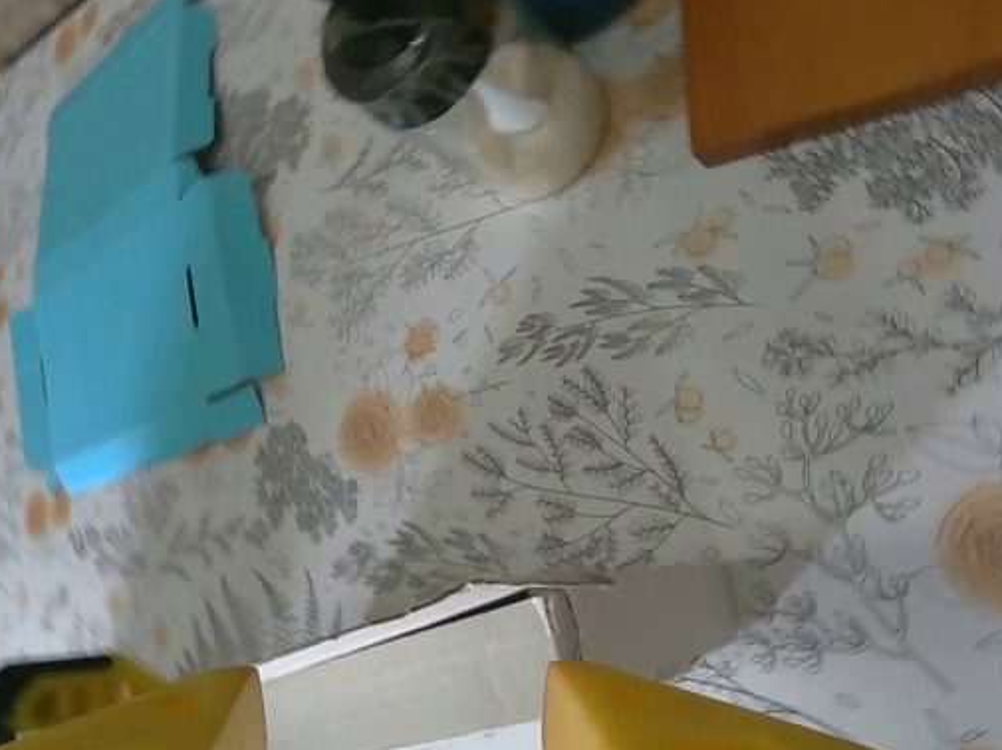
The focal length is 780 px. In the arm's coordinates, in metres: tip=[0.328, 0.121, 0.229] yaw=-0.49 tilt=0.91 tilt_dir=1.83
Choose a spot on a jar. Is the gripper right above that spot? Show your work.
Jar: at (479, 88)
Going straight down, the gripper lands at: (829, 592)
Gap right in the picture ≈ -0.071 m
Gap up in the picture ≈ 0.172 m
Picture right, in the arm's axes = (cos(yaw), sin(yaw)) = (cos(-0.49), sin(-0.49)) = (0.882, -0.471)
Picture up, in the arm's axes = (-sin(yaw), cos(yaw)) = (0.471, 0.882)
Move = gap right * picture right + gap up * picture up = -0.071 * (0.882, -0.471) + 0.172 * (0.471, 0.882) = (0.018, 0.185) m
Goal = tip + move = (0.328, 0.121) + (0.018, 0.185) = (0.346, 0.306) m
Length of the move = sqrt(0.018^2 + 0.185^2) = 0.186 m
Lined up (within 0.02 m)? 0.186 >= 0.02, so no
